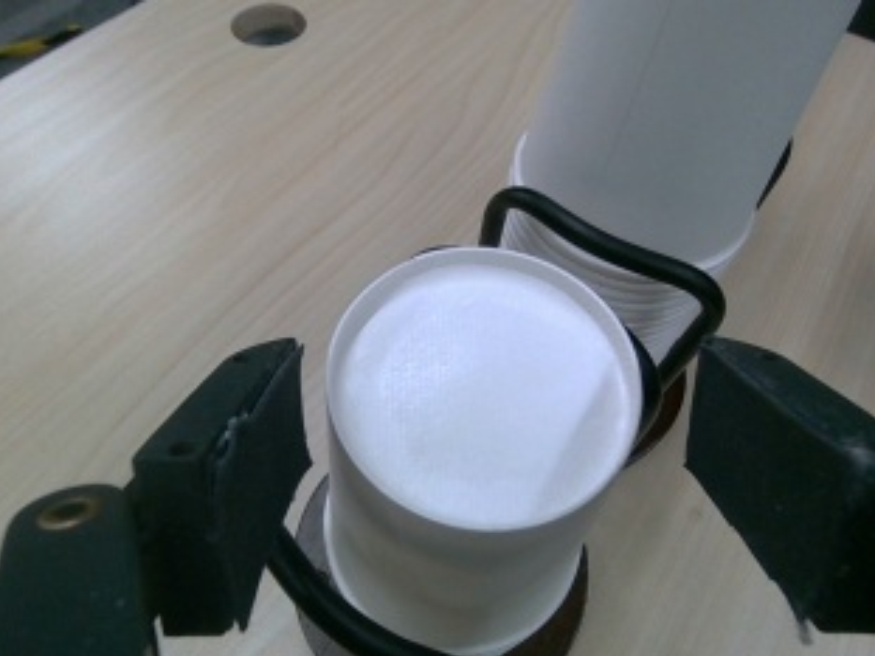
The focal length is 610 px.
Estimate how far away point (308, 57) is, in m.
0.387
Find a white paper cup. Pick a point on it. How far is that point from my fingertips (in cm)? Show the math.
Where the fingertips would meet: at (491, 378), depth ≈ 11.4 cm
White paper cup: at (485, 375), depth ≈ 10.5 cm
Ahead = object depth − fingertip depth = 10.5 − 11.4 = -0.9 cm
Right of the fingertips ≈ -0.2 cm
Down from the fingertips ≈ -0.1 cm
Straight-line distance = √(ahead² + right² + down²) = √((-0.9)² + (-0.2)² + (-0.1)²) = 0.9 cm
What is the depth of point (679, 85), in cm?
13.1
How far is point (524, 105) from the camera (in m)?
0.376
